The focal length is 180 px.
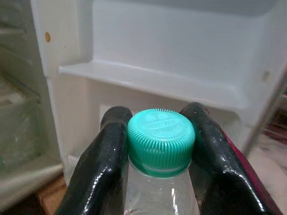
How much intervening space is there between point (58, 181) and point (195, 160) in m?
0.65

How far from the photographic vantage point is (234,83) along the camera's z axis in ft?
0.93

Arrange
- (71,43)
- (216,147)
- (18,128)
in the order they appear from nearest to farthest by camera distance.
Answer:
(216,147) < (71,43) < (18,128)

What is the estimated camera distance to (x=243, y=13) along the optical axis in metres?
0.24

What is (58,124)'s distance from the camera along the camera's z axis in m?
0.38

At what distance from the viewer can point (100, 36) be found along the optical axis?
0.33 metres

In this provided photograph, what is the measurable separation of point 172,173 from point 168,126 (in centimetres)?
1.9

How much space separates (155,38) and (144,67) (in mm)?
52

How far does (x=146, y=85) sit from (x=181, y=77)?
65 mm

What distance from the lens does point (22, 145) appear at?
552 millimetres

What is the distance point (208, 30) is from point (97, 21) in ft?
0.62

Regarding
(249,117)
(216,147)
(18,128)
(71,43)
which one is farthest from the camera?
(18,128)

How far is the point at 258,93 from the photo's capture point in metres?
0.24

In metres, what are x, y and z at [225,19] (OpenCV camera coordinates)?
(0.115, -0.120, 0.253)

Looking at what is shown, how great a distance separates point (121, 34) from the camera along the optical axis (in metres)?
0.32

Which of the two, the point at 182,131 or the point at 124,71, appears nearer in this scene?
the point at 182,131

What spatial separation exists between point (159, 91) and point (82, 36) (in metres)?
0.19

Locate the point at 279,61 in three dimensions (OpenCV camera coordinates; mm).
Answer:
(156, -50, 209)

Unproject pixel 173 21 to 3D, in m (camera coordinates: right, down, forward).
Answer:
(0.046, -0.129, 0.279)

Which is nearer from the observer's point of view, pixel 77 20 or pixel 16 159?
pixel 77 20

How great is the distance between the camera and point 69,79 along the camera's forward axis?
360 millimetres

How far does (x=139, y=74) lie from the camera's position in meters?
0.32

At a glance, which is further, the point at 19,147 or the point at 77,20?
the point at 19,147
